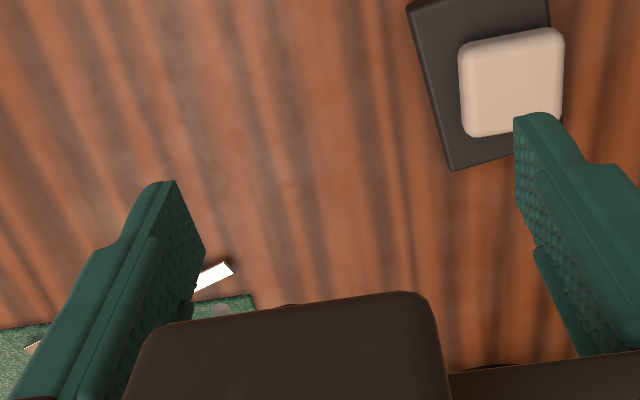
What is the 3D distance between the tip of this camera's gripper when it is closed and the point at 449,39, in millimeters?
206

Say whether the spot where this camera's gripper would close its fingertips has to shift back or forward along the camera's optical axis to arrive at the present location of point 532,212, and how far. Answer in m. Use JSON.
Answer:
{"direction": "back", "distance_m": 0.020}

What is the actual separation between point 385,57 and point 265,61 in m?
0.078

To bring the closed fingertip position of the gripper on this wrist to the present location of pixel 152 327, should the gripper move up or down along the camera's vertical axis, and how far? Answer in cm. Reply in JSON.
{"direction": "down", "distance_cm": 3.3}

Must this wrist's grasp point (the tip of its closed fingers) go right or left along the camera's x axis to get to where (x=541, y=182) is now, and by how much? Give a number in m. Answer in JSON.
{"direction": "right", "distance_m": 0.041}

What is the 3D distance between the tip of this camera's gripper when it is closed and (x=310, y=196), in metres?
0.257

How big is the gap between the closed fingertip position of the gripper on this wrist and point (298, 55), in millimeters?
216

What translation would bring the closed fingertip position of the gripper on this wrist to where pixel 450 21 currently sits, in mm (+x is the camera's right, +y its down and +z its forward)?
(70, -103, 164)

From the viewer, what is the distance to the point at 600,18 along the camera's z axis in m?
0.338

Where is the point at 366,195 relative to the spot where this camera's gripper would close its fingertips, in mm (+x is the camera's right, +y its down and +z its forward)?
(28, 0, 256)

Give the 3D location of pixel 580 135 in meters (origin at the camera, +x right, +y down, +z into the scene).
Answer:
(0.184, -0.046, 0.383)

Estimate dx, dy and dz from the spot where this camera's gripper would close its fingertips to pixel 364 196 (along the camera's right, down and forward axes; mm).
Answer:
(26, 0, 256)

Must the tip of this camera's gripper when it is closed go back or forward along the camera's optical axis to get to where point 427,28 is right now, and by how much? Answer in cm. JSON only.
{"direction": "forward", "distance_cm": 16.6}

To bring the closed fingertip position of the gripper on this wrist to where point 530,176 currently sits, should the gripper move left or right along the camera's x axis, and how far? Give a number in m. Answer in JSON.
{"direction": "right", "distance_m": 0.045}

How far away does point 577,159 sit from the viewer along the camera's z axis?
0.121m

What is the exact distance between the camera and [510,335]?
0.499 meters

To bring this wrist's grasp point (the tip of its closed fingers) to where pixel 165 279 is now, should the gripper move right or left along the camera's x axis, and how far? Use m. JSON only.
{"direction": "left", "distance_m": 0.047}

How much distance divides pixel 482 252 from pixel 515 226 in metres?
0.034

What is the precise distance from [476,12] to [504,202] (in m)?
0.157

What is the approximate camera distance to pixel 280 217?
1.398 feet
